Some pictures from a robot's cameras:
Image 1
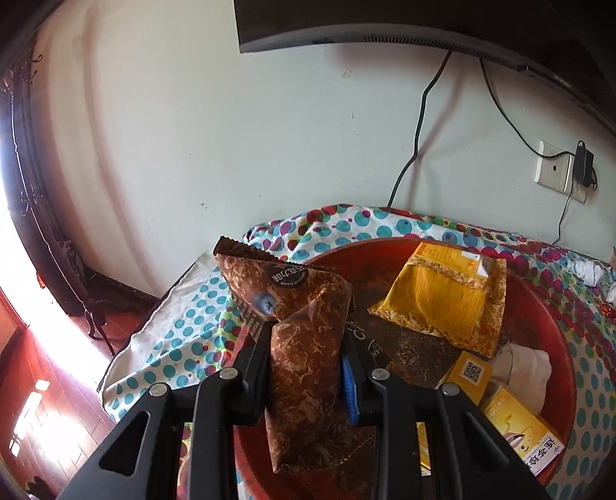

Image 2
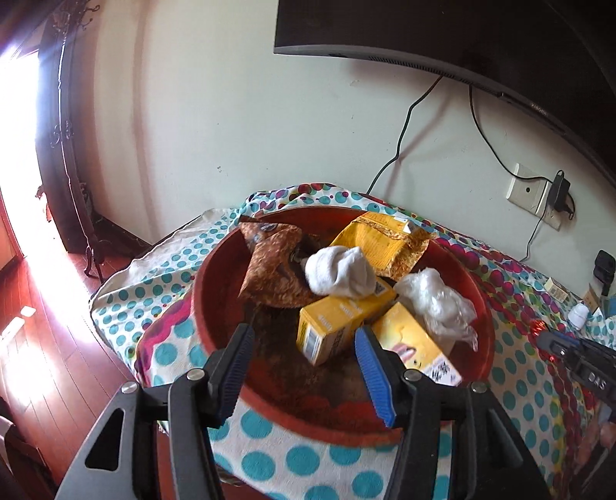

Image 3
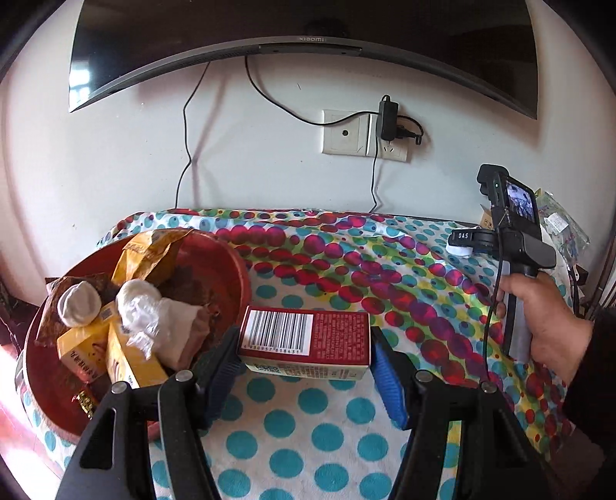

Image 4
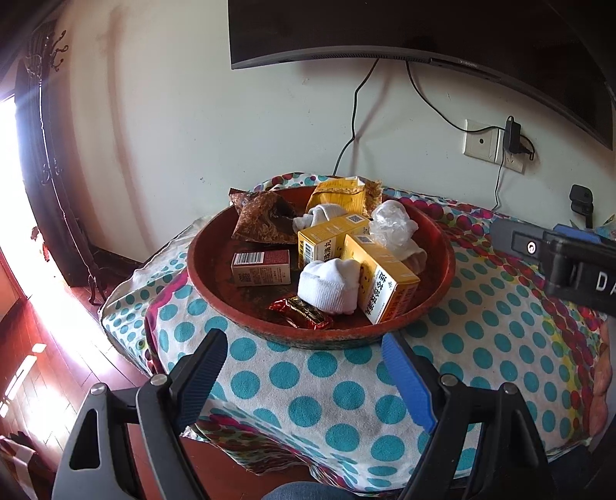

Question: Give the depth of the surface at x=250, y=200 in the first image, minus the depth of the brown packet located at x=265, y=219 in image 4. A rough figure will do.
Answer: 23 cm.

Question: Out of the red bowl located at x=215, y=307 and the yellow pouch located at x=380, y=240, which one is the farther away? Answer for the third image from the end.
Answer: The yellow pouch.

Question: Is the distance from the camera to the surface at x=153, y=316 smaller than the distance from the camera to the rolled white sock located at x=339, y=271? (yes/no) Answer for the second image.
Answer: No.

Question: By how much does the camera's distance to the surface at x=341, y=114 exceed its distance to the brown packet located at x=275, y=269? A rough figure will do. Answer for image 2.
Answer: 22 cm.

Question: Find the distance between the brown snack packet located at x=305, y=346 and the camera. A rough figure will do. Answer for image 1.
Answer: 9 cm.

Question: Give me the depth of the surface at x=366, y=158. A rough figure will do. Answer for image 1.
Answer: 38 cm.

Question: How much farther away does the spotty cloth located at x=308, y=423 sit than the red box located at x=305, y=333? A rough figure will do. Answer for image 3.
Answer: 5 cm.

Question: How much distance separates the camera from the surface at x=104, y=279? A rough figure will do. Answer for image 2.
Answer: 98 cm.

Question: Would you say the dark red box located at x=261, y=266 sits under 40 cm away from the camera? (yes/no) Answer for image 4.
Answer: Yes.

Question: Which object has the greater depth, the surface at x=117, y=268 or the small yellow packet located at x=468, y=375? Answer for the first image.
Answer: The surface at x=117, y=268.

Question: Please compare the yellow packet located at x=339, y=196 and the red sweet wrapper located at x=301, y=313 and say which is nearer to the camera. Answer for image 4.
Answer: The red sweet wrapper.

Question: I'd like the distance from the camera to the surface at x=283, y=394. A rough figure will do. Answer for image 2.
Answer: 17 cm.

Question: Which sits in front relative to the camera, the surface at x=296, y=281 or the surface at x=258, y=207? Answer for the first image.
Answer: The surface at x=296, y=281.

